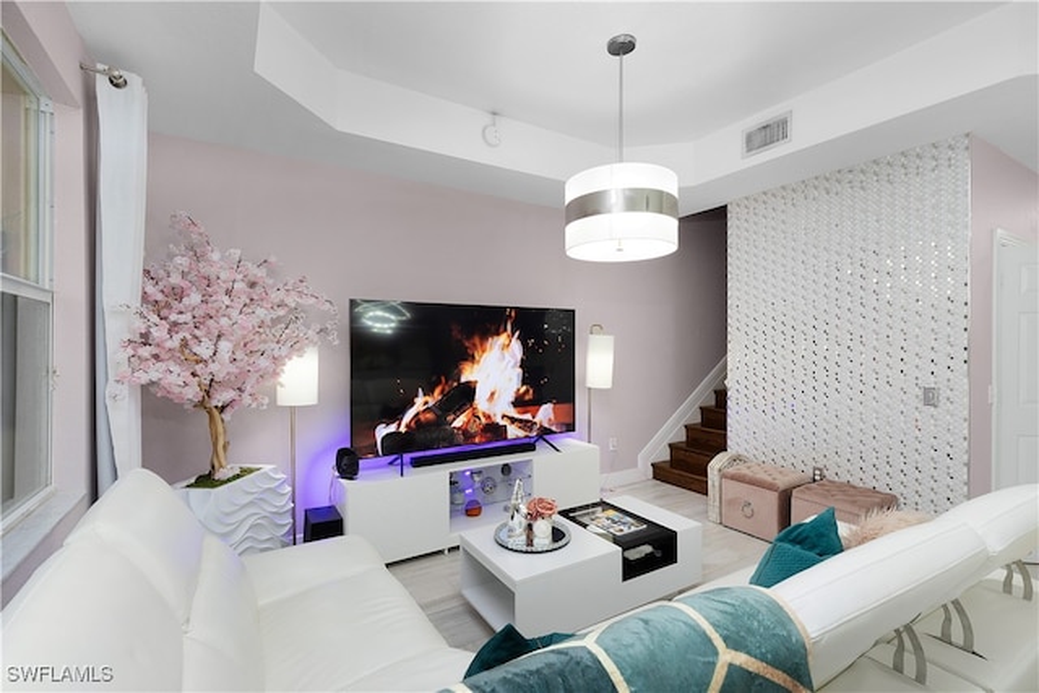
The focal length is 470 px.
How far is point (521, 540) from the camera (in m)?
2.17
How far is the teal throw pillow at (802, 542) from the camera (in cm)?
132.8
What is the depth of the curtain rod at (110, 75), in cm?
182.2
